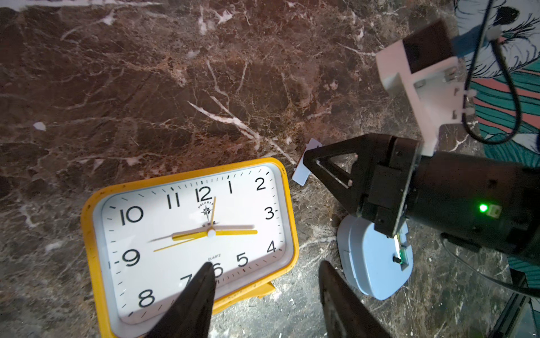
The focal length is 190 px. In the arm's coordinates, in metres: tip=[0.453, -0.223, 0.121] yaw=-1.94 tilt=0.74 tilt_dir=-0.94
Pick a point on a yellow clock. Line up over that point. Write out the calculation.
Yellow clock: pixel (164, 224)
Where the gripper would land: (228, 239)
Offset right in the picture ~ -0.049 m
Offset up in the picture ~ 0.015 m
Picture right, in the arm's axes = (cos(yaw), sin(yaw)) = (cos(-1.94), sin(-1.94)) = (-0.361, -0.933)
Picture up, in the arm's axes = (-sin(yaw), cos(yaw)) = (0.933, -0.361)
Move = offset right * picture right + offset up * picture up = -0.049 * (-0.361, -0.933) + 0.015 * (0.933, -0.361) = (0.032, 0.040) m
Goal = tip + move = (0.453, -0.223) + (0.032, 0.040) = (0.485, -0.183) m
Distance to move = sqrt(0.032**2 + 0.040**2) = 0.051 m
Lined up before moving (within 0.02 m)? 0.051 >= 0.02, so no
